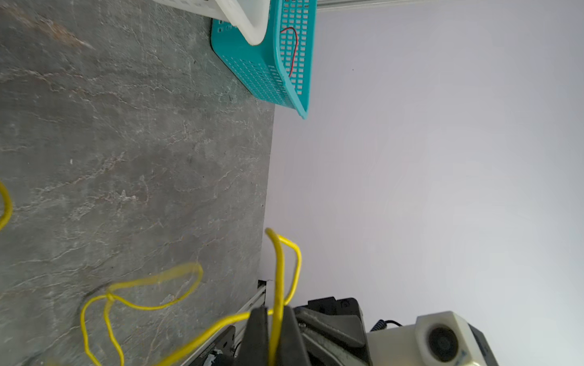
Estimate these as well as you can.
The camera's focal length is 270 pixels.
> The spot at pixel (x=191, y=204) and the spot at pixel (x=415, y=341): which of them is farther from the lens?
The spot at pixel (x=191, y=204)
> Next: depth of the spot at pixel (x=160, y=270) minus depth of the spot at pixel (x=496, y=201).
Approximately -36.7 cm
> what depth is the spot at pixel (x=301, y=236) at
Approximately 72.4 cm
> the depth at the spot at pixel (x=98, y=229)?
Approximately 20.8 cm
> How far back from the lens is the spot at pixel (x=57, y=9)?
Approximately 15.9 cm
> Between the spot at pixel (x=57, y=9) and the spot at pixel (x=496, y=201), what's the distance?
Approximately 79.5 cm
